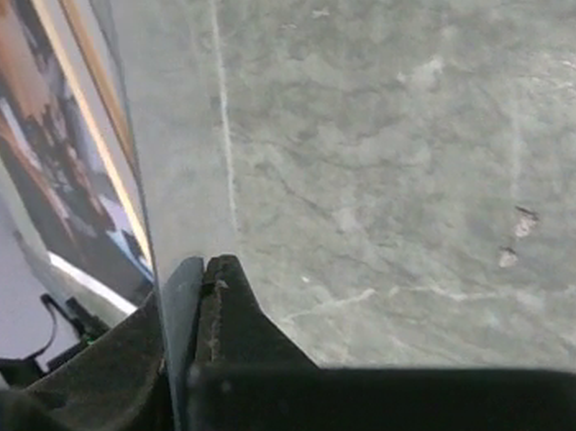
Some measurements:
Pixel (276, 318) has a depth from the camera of 34.5 cm.
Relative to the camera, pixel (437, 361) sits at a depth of 24.8 cm.
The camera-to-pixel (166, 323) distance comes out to 9.8 cm.
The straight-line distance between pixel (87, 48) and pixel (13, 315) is 75.3 cm.
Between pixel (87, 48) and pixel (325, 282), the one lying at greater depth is pixel (87, 48).
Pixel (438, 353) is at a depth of 24.5 cm.
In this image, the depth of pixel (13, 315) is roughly 100.6 cm.
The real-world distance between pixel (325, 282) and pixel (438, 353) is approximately 5.7 cm.
